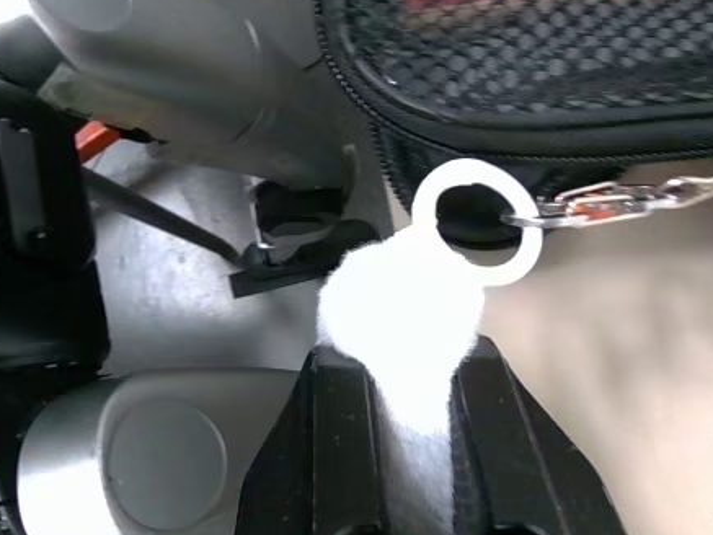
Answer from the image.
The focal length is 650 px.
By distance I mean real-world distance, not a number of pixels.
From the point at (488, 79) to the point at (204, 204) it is 94.1 cm.
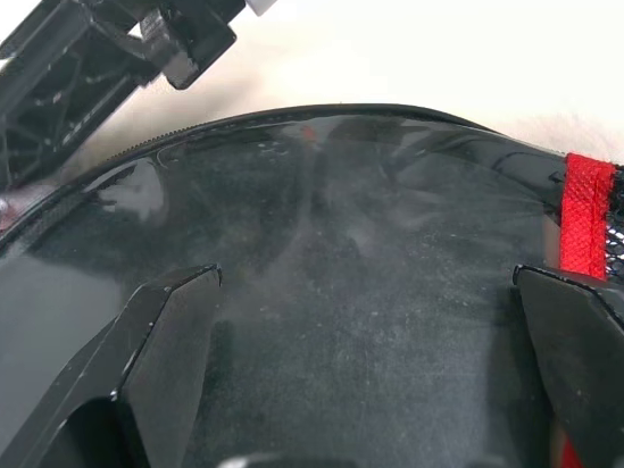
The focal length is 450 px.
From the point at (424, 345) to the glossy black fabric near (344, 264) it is 2.9 cm.
